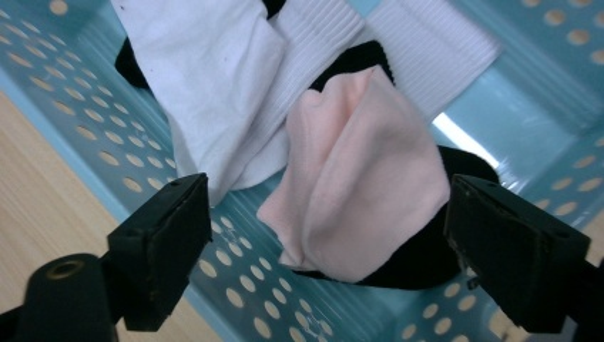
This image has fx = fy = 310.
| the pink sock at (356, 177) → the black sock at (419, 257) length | 6.8 centimetres |
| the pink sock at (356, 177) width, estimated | 8.5 centimetres |
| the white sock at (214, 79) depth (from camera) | 16.0 centimetres |
